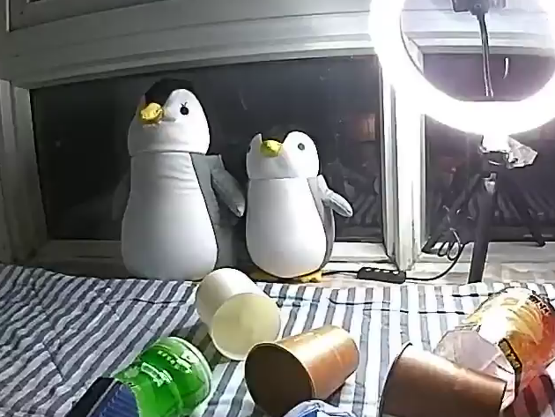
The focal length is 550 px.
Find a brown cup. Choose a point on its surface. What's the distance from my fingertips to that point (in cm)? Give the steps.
Where the fingertips would meet: at (361, 379), depth ≈ 12.9 cm
Brown cup: at (292, 370), depth ≈ 42.5 cm
Forward = object depth − fingertip depth = 42.5 − 12.9 = 29.6 cm
Right of the fingertips ≈ -5.3 cm
Down from the fingertips ≈ 7.7 cm
Distance = √(forward² + right² + down²) = √(29.6² + (-5.3)² + 7.7²) = 31.0 cm
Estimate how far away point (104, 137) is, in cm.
87.6
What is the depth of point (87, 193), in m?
0.914
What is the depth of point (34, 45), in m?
0.770
